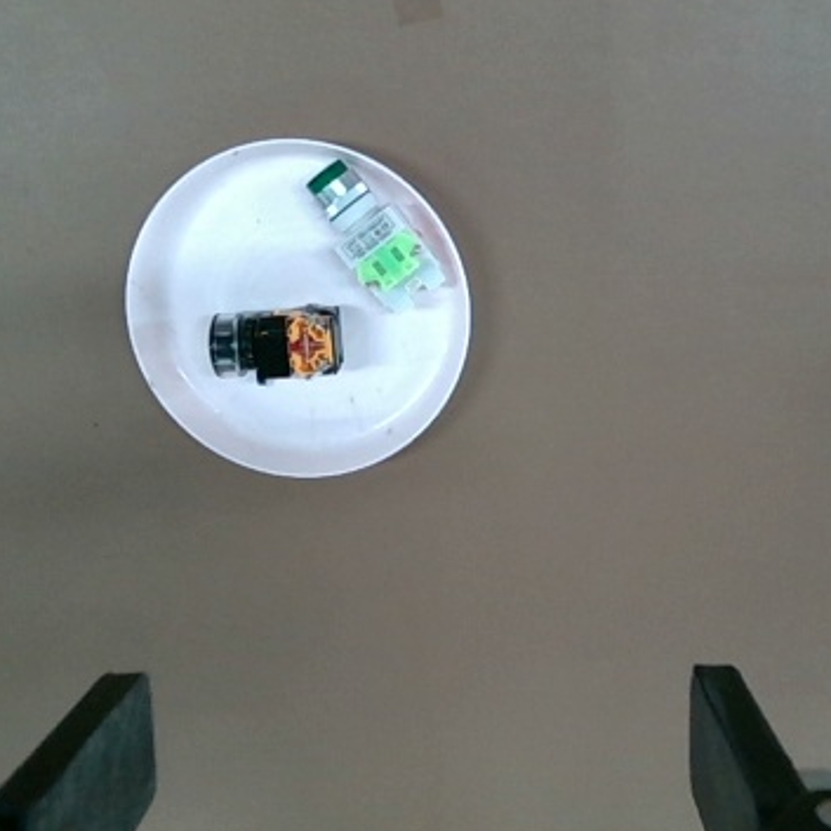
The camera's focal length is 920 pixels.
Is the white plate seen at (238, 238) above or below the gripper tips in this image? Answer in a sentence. The white plate seen at (238, 238) appears above the gripper tips in the image.
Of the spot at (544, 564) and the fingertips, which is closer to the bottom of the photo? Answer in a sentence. The fingertips are closer to the bottom edge than the spot at (544, 564).
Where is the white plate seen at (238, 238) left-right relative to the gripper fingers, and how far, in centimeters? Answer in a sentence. The sideways correction needed to align the end effector with the white plate seen at (238, 238) is 12.5 cm left.
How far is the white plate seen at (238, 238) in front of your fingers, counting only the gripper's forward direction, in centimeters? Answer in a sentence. In the pointing direction, the distance still to close between the jaws and the white plate seen at (238, 238) is 34.3 cm.
